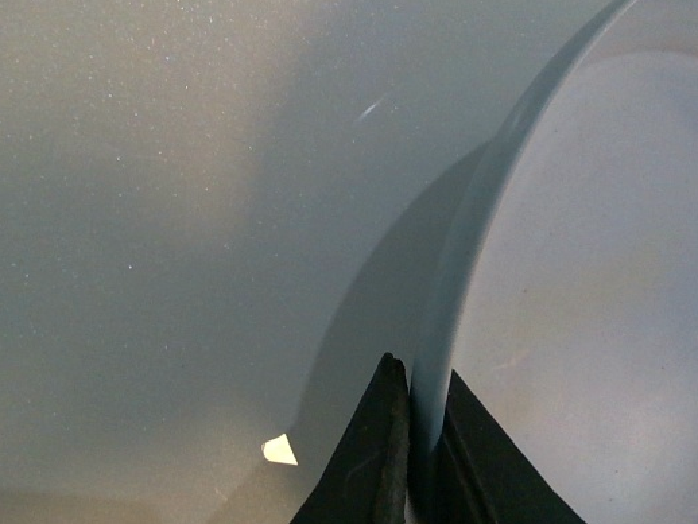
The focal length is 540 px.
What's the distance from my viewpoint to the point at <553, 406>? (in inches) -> Looks like 5.0 in.
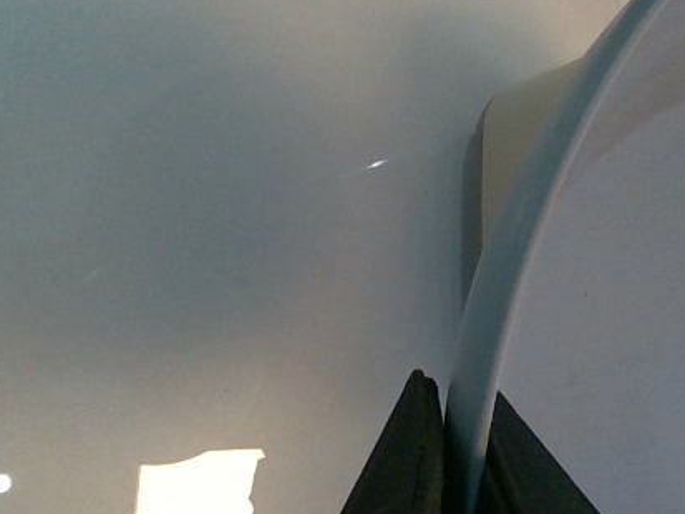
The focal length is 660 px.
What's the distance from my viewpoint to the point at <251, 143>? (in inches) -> Looks like 15.0 in.
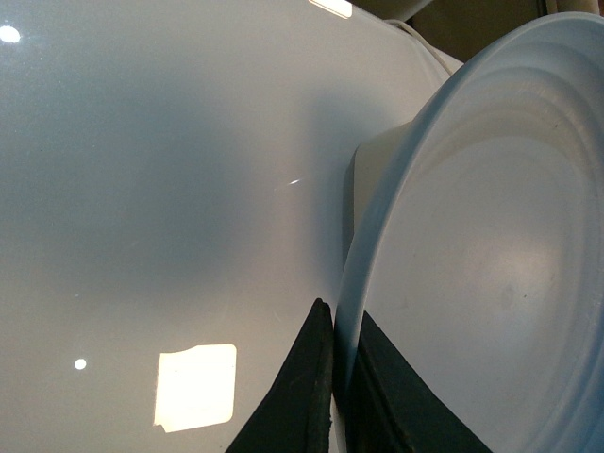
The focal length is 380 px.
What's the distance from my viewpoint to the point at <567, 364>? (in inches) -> Looks like 7.3 in.
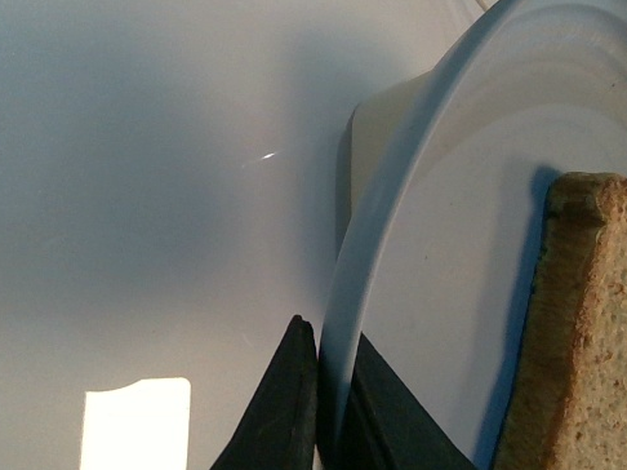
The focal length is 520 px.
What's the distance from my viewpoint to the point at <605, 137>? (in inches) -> Looks like 6.6 in.
